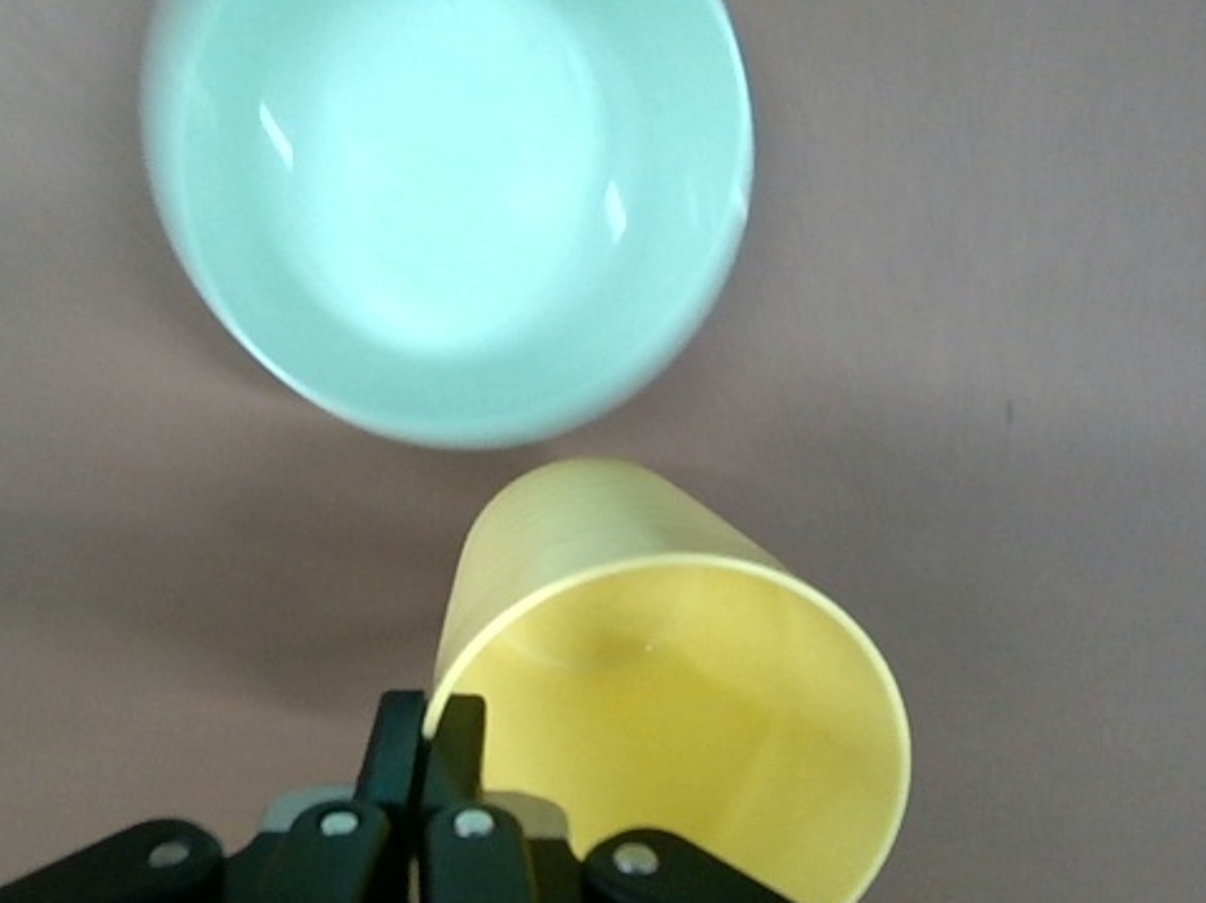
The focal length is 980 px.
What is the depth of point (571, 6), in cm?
23.2
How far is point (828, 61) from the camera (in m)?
0.248
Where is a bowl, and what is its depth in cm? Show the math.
Position in the image: (447, 117)
Endpoints: (145, 137), (750, 120)
Apparent size = √((750 - 145)² + (137 - 120)²) = 605 px
True size ≈ 14.3 cm
Distance from the camera = focal length · true size / apparent size = 980 · 14.3 / 605 = 23.2 cm
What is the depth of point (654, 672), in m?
0.234
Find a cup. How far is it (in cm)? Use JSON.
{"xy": [672, 687], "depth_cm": 22.6}
